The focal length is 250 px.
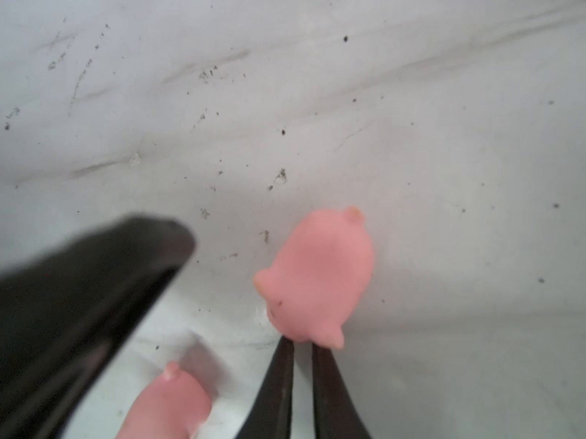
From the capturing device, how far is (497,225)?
8.4 centimetres

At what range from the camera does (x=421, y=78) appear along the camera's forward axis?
8.9 cm

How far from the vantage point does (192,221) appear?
114 millimetres

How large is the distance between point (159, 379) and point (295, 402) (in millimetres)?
55

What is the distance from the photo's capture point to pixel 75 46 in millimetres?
130

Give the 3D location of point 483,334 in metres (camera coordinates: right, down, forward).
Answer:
(0.068, 0.038, 0.087)

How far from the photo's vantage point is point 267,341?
0.351ft

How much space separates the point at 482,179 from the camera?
8.5 centimetres

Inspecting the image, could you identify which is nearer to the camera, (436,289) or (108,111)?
(436,289)

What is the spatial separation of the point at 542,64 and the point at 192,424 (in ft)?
0.59

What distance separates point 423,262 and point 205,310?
0.307ft

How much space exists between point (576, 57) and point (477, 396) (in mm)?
115

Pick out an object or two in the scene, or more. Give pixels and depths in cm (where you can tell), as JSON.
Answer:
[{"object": "worktop", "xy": [490, 190], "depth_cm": 8.5}, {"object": "pig", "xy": [318, 273]}]

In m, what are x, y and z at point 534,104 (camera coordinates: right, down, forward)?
(0.084, -0.038, 0.081)

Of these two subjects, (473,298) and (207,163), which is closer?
(473,298)

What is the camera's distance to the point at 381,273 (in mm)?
95

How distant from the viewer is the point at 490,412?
87 millimetres
